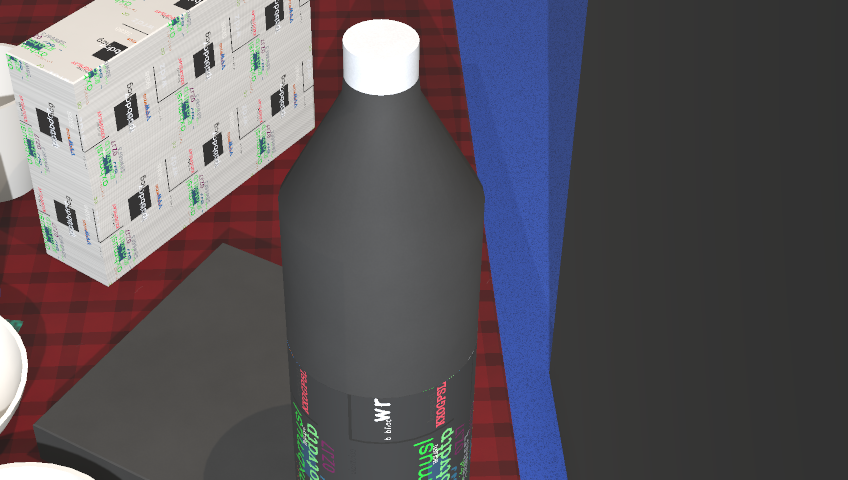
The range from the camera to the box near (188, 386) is 797 mm.
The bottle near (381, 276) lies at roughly 575 mm from the camera.
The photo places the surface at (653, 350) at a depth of 1115 mm.
